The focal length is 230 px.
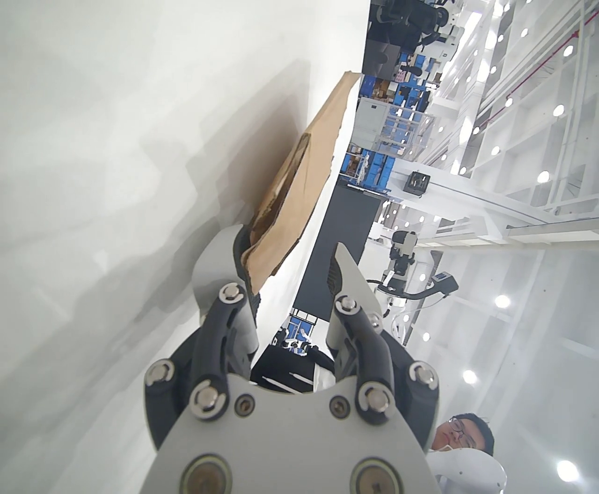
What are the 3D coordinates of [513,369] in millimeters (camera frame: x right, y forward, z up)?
(4848, 4490, -2626)

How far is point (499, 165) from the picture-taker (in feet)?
17.674

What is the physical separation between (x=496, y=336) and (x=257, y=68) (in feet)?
23.703

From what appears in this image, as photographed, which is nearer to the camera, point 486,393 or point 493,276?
point 486,393

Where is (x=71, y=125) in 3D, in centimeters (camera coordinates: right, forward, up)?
(-5.1, 4.7, 2.9)

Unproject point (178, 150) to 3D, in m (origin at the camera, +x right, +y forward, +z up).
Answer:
(-0.042, 0.080, 0.037)

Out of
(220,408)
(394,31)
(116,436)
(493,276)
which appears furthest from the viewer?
(493,276)

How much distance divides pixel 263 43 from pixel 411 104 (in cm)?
783.9

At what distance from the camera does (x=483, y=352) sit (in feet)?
16.872

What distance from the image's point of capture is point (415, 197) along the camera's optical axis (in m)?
6.489

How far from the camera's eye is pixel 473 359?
208.45 inches

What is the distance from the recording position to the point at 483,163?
18.824ft

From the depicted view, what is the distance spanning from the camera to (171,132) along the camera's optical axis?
0.245 ft

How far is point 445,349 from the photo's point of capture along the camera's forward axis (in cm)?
579.9

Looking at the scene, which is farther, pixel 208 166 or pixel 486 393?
pixel 486 393

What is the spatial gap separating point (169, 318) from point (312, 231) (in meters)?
0.469

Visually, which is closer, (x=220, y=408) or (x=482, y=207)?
(x=220, y=408)

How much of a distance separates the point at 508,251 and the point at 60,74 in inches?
309.47

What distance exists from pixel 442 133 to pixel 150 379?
8.535 metres

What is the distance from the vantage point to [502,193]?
17.485 feet

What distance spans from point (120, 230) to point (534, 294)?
714.9cm

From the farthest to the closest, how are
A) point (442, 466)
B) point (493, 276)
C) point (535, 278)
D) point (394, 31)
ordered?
1. point (493, 276)
2. point (535, 278)
3. point (394, 31)
4. point (442, 466)

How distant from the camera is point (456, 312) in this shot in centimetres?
593.0
